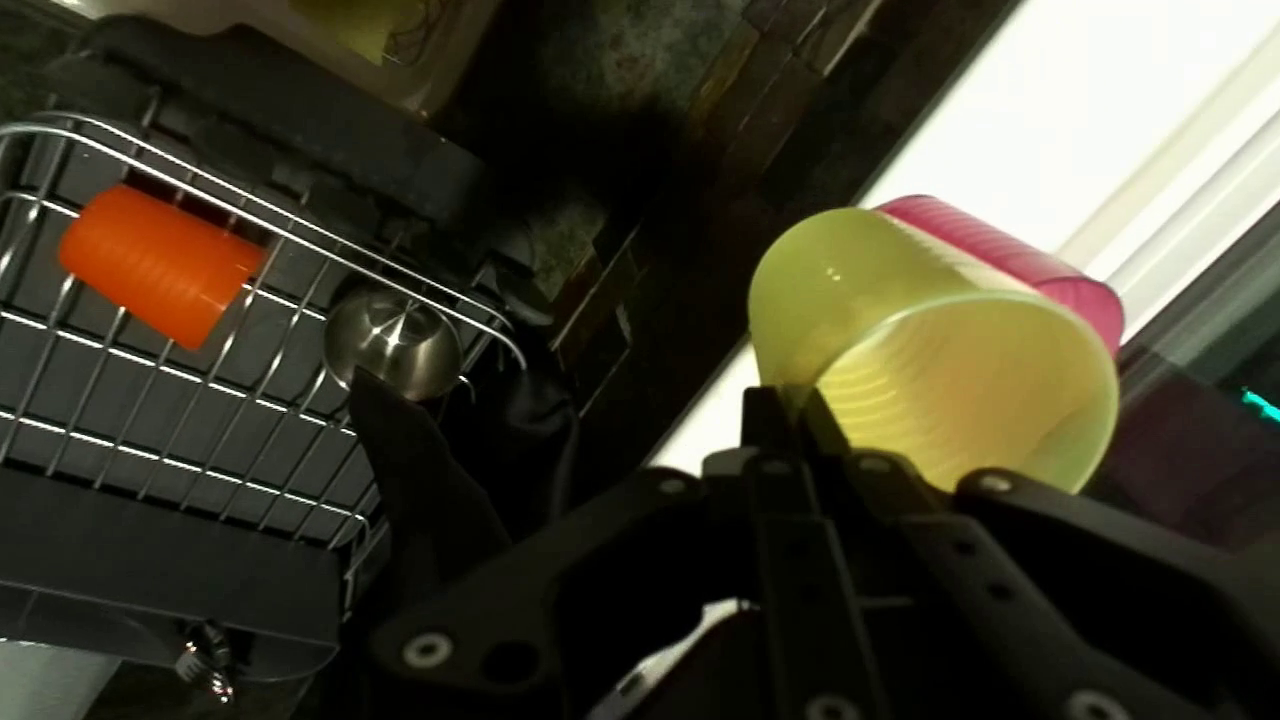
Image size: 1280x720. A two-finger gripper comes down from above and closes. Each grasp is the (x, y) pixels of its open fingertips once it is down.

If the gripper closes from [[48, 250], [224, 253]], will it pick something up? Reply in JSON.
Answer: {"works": false, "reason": "finger_hits_object"}

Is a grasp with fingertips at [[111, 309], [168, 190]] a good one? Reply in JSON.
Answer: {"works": true}

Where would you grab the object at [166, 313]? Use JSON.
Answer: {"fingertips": [[127, 321], [202, 211]]}

